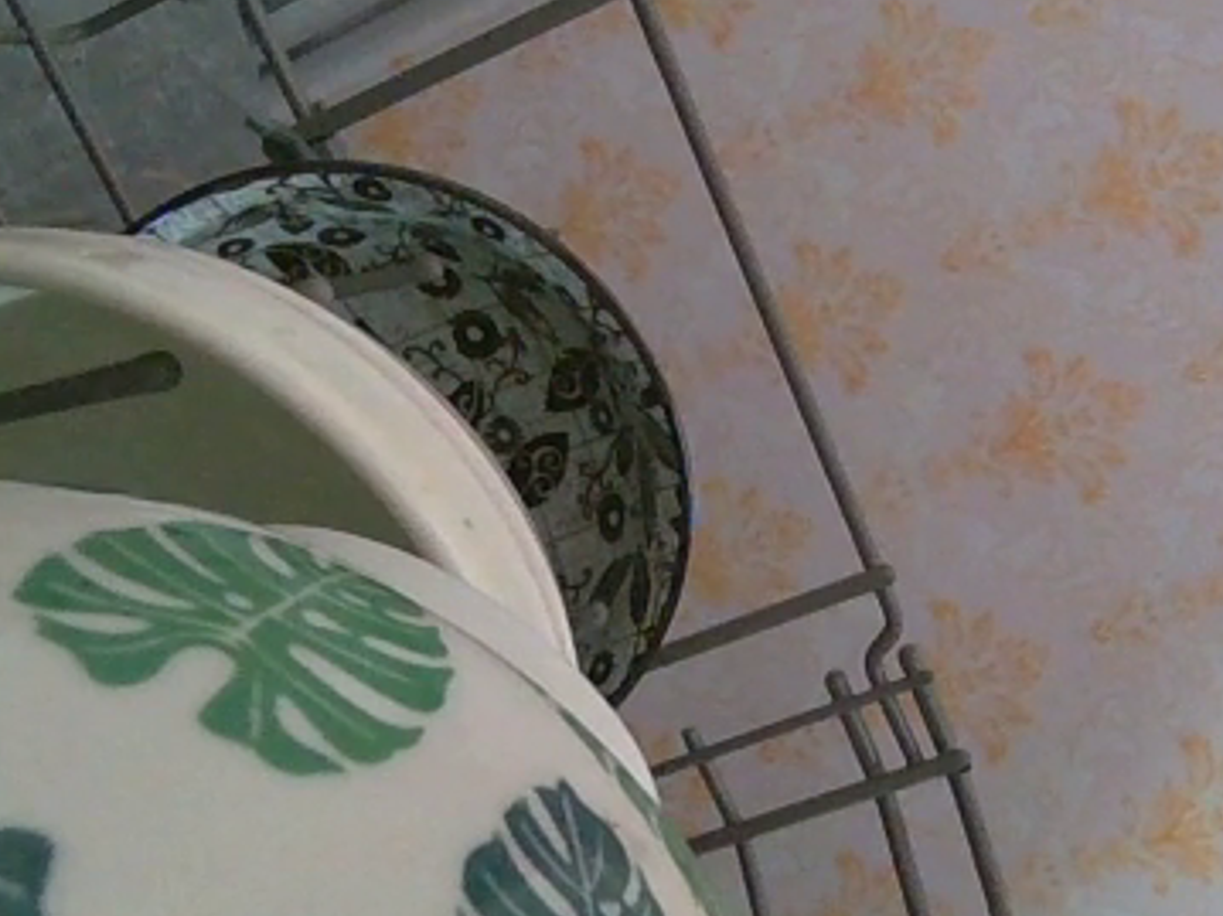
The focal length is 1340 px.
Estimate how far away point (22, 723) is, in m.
0.06
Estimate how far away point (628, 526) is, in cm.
24.7
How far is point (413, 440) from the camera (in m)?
0.13
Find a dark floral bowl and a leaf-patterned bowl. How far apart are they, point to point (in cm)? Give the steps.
Dark floral bowl: at (516, 389), depth ≈ 25.8 cm
Leaf-patterned bowl: at (260, 774), depth ≈ 6.5 cm
Offset across the image ≈ 5.1 cm
Depth offset = 25.8 − 6.5 = 19.3 cm
Straight-line distance = √(offset across the image² + depth offset²) = √(5.1² + 19.3²) = 20.0 cm
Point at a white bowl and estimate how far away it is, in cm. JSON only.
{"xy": [56, 349], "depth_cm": 13.6}
